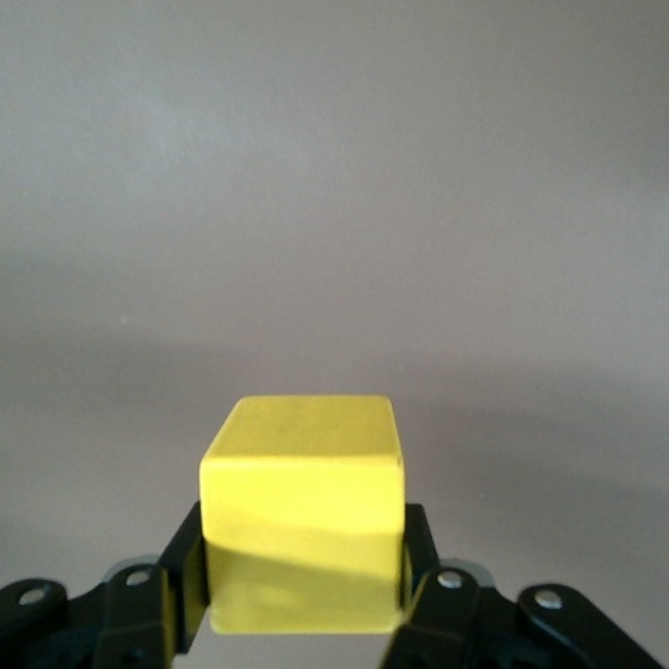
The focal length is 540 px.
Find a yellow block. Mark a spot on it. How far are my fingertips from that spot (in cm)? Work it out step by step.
Where the fingertips would meet: at (312, 533), depth ≈ 16.4 cm
Yellow block: at (303, 484), depth ≈ 12.8 cm
Forward = object depth − fingertip depth = 12.8 − 16.4 = -3.6 cm
Right of the fingertips ≈ 0.0 cm
Down from the fingertips ≈ -2.5 cm
Distance = √(forward² + right² + down²) = √((-3.6)² + 0.0² + (-2.5)²) = 4.4 cm
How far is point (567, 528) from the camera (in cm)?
33.5
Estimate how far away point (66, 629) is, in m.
0.106
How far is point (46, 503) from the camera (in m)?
0.363
